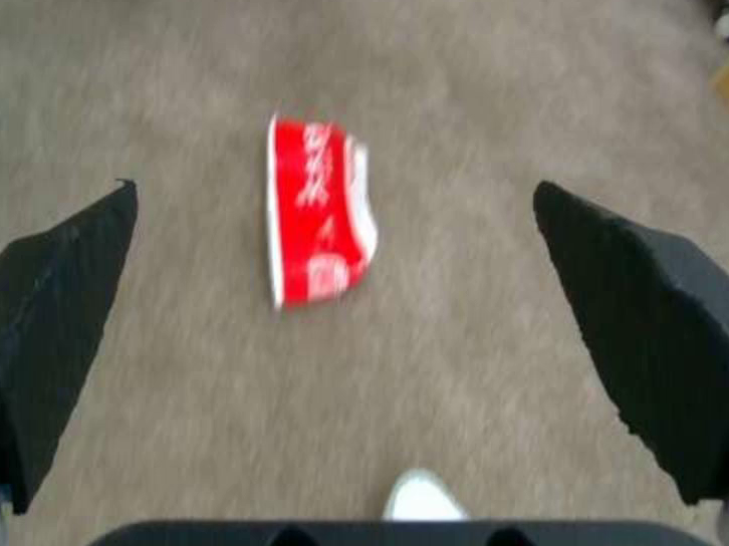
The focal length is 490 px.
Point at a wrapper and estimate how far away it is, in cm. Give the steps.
Pixel: (318, 228)
Endpoints: (266, 213), (370, 208)
Size in pixels = √((370 - 266)² + (213 - 208)²) = 104 px
Actual size ≈ 11.0 cm
Distance = focal length × actual size / size in pixels = 490 × 11.0 / 104 = 51.8 cm
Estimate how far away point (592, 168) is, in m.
0.74
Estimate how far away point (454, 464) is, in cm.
47.8
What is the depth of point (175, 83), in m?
0.60
